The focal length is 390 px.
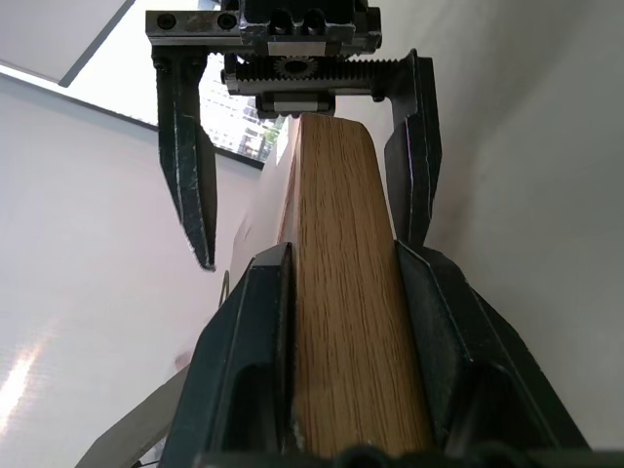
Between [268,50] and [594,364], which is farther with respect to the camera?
[268,50]

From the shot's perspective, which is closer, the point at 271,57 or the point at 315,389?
the point at 315,389

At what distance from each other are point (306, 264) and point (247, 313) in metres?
0.022

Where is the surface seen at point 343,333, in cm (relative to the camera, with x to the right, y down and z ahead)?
(0.6, 2.0, 7.7)

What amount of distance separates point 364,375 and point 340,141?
69mm

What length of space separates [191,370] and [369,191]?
6.7cm

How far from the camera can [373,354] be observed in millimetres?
76

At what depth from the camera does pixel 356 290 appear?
84 millimetres

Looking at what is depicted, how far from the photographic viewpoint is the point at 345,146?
0.378 ft

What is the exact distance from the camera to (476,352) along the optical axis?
2.38 inches

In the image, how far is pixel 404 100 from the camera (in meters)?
0.140

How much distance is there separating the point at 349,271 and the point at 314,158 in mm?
39

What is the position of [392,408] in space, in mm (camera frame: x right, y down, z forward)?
(15, 32, 71)

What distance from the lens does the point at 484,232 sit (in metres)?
0.127

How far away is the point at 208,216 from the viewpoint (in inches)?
5.05

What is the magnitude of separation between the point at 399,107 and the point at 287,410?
0.381 feet

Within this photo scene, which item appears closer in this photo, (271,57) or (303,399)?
(303,399)

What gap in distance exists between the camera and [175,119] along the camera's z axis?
12.9cm

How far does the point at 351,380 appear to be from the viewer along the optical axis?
7.2cm

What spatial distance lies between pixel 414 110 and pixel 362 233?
60 mm

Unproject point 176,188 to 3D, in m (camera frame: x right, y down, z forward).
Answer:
(-0.044, -0.015, 0.125)
